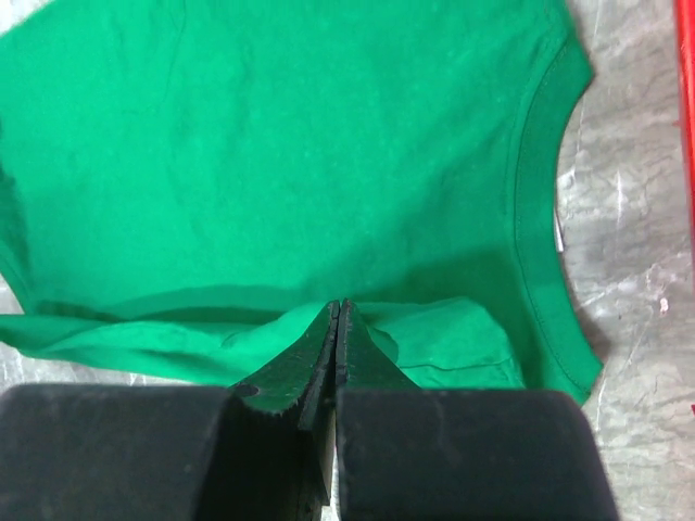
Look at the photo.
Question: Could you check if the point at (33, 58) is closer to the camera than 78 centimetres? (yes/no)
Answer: yes

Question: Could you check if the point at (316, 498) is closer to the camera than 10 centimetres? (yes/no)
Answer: yes

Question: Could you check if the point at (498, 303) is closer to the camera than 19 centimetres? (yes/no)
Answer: no

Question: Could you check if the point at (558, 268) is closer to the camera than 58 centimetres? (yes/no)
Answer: yes

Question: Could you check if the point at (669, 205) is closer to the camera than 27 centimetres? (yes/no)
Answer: yes

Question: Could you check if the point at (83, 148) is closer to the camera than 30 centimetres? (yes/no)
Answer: no

